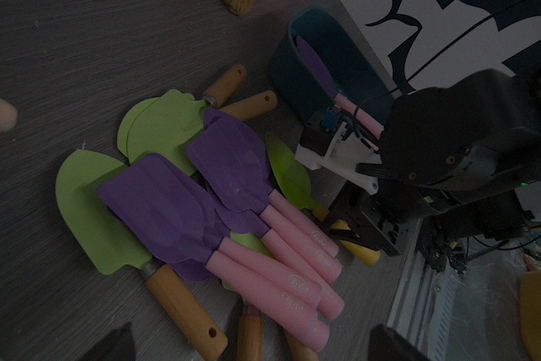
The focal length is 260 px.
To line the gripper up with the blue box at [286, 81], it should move 56 millimeters to the right and 62 millimeters up.
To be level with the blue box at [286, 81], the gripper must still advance 322 millimeters.
